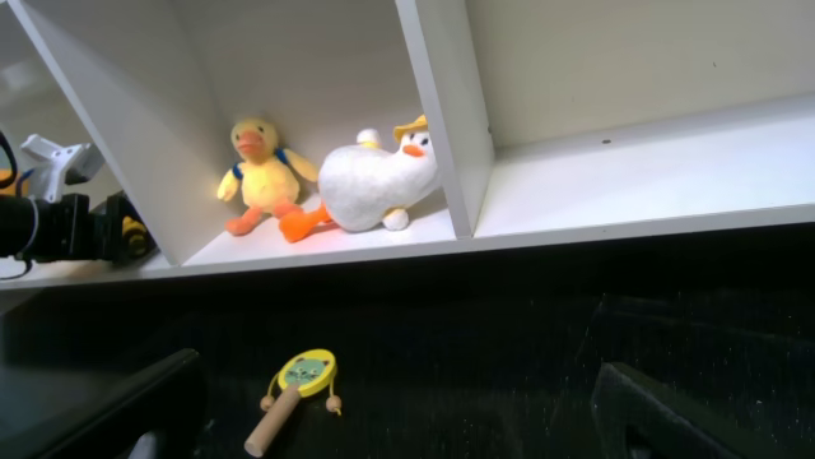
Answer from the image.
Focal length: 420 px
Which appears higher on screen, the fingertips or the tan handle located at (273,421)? the fingertips
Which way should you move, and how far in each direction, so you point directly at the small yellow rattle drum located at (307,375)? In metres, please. 0.083 to the left; 0.190 down
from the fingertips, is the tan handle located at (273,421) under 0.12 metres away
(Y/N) N
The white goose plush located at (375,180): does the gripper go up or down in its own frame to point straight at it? down
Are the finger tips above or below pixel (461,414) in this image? above
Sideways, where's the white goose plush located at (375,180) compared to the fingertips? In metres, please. 0.030 to the left
